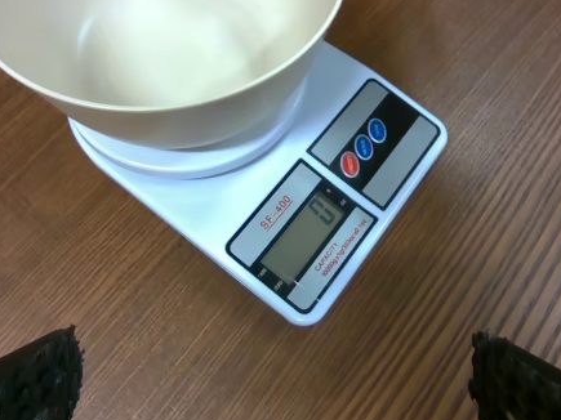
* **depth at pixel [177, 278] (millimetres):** 236
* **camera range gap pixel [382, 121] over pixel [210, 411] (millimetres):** 38
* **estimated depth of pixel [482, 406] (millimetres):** 96
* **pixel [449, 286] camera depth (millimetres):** 238
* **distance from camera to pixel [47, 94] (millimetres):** 152
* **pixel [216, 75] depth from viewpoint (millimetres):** 238
